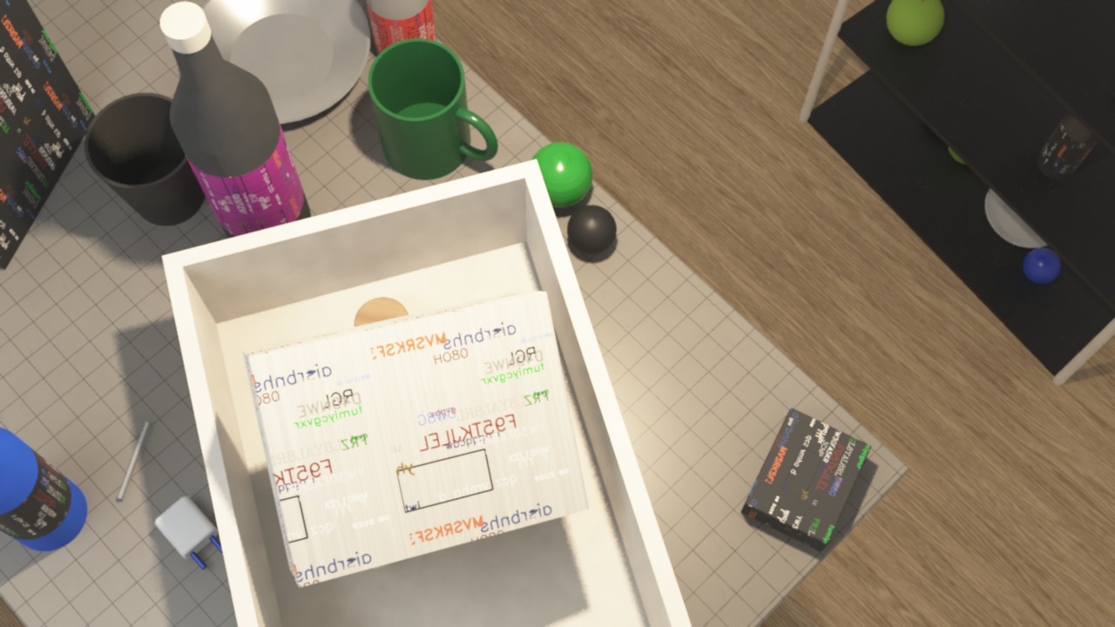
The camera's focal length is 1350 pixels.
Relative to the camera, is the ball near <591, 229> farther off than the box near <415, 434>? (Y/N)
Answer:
Y.
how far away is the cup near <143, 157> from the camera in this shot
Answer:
Close to 118.1 centimeters.
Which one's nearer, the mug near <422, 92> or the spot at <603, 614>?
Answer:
That would be the spot at <603, 614>.
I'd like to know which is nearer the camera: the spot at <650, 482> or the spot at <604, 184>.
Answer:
Going with the spot at <650, 482>.
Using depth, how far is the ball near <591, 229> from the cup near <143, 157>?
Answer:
Estimated: 39.9 centimeters.
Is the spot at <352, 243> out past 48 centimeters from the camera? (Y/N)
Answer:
Y.
